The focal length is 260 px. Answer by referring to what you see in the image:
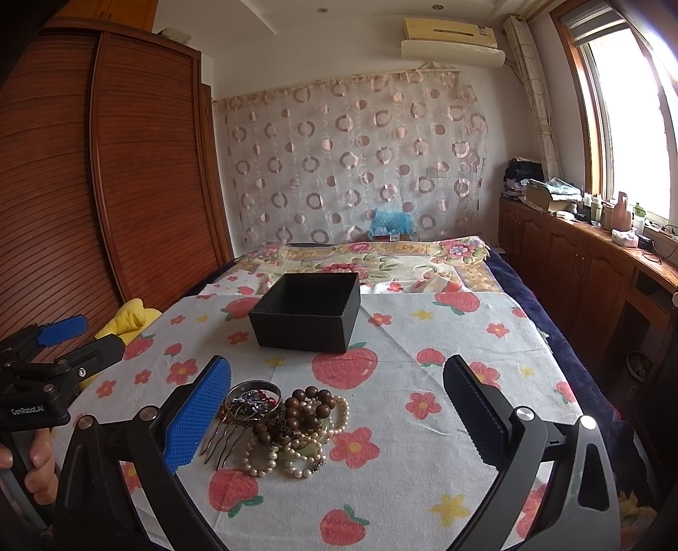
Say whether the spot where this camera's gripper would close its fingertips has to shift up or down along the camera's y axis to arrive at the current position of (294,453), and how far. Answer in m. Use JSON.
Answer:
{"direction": "down", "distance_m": 0.103}

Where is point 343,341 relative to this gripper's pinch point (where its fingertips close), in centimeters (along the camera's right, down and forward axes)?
(0.5, 3.2, 18.4)

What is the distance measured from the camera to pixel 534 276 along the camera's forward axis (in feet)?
4.666

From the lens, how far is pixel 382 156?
191.7cm

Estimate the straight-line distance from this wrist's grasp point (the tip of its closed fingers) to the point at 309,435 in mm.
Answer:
119

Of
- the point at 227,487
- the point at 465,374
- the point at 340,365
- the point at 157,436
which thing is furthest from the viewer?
the point at 340,365

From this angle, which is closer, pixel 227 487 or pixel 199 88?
pixel 227 487

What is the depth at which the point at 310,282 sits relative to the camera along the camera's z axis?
424 millimetres

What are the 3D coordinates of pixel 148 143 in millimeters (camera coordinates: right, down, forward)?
(-833, -627, 792)

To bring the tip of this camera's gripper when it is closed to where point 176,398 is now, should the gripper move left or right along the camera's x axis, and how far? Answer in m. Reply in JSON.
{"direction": "left", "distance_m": 0.056}

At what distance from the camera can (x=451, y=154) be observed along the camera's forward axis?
1.771 meters

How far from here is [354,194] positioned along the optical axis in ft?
6.850

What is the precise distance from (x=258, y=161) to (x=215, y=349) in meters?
2.139

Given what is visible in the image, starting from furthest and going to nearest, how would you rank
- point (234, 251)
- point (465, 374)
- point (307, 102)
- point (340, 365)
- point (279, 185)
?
point (234, 251) → point (279, 185) → point (307, 102) → point (340, 365) → point (465, 374)

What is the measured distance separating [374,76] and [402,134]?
567mm

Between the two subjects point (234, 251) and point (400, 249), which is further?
point (234, 251)

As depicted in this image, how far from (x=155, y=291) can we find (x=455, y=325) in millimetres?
1125

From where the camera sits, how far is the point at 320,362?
31.5 cm

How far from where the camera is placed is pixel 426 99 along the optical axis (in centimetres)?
161.6

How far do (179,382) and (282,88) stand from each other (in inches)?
92.39

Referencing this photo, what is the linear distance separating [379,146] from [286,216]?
100.7cm

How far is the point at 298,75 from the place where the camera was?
5.504ft

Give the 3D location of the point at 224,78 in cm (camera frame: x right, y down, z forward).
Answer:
(-107.5, -195.8, 170.9)

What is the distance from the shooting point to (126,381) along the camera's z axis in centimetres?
28.2

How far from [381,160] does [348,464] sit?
2.130 m

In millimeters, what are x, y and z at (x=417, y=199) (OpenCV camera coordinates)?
(657, -712, 2021)

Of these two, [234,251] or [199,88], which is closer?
[199,88]
